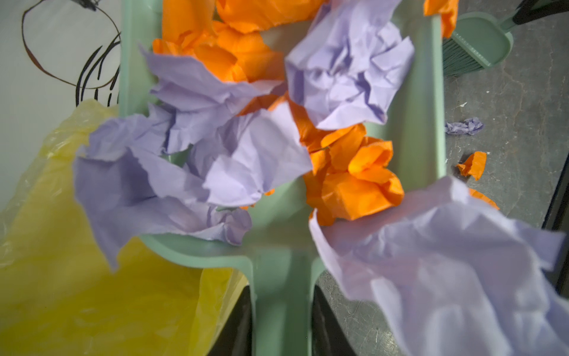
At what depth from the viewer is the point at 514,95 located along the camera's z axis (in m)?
0.40

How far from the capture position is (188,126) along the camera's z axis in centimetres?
8.9

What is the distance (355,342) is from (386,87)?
404 millimetres

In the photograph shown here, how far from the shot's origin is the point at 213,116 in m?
0.09

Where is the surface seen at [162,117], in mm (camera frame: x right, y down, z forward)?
(-57, -28, 95)

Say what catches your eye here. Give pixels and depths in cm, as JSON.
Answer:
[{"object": "dustpan", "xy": [416, 107], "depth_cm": 9.7}]

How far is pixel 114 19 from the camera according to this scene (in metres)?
0.32

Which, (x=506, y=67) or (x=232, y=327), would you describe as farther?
(x=506, y=67)

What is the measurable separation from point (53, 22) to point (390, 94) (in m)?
0.44

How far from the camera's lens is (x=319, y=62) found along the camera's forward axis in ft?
0.25

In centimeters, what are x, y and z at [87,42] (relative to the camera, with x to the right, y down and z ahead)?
(-30.5, -20.3, 31.0)

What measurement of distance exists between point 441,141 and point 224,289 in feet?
0.52

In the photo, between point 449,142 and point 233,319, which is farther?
point 449,142

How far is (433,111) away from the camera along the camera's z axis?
0.09 meters

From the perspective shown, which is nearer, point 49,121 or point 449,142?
point 49,121

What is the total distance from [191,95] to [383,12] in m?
0.08

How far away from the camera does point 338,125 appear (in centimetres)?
8.7

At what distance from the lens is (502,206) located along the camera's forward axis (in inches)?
14.27
